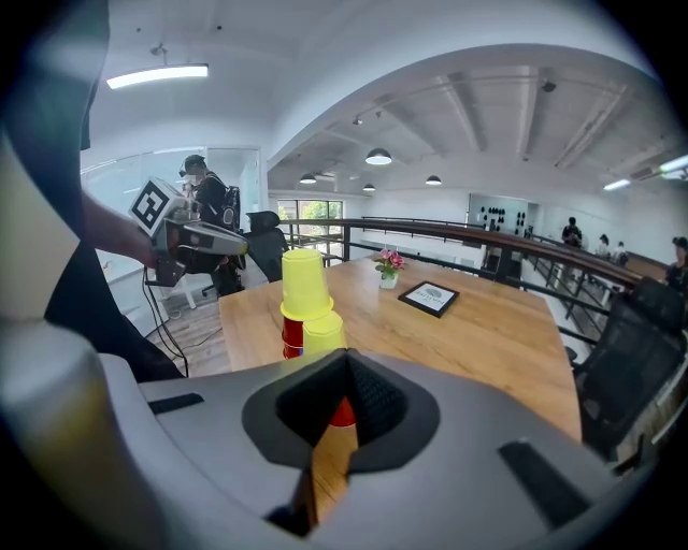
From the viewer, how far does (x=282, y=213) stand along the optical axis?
18.059 ft

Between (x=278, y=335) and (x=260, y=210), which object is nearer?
(x=278, y=335)

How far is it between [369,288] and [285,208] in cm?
594.2

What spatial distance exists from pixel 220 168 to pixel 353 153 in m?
4.045

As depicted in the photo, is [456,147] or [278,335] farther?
[456,147]

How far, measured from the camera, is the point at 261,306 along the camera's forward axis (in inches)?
19.19

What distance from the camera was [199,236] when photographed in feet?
0.578

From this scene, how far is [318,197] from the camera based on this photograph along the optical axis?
576.8 centimetres

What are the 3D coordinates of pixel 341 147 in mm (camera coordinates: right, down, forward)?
(-183, -3852, 4299)

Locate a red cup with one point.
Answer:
(290, 334)

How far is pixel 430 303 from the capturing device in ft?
1.601

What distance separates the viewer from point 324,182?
5.534m

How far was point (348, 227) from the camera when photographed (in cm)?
152.2

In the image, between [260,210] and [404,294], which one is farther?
[260,210]

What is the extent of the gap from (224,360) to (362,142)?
560.1 cm

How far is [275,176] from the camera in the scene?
463.5 centimetres

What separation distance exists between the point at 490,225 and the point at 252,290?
696.4 centimetres

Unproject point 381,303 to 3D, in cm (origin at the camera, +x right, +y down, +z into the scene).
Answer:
(10.9, 10.1, 51.3)
